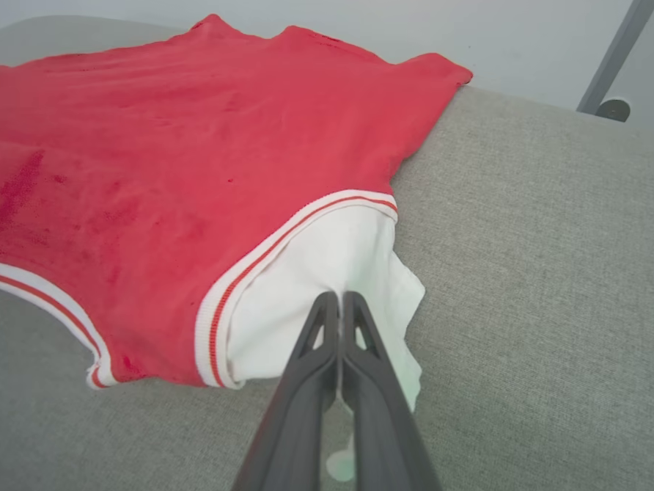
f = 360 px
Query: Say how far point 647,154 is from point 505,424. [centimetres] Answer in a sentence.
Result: The vector from point 647,154 to point 505,424 has a length of 27 centimetres.
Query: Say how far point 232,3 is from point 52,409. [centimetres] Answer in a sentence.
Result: The vector from point 232,3 to point 52,409 has a length of 61 centimetres.
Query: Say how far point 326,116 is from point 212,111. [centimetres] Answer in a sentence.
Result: The vector from point 326,116 to point 212,111 has a length of 10 centimetres.
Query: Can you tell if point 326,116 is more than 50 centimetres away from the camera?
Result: no
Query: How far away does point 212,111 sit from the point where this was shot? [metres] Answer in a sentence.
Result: The range from the camera to point 212,111 is 0.31 metres.
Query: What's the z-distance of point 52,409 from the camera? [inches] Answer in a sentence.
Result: The z-distance from the camera to point 52,409 is 8 inches.
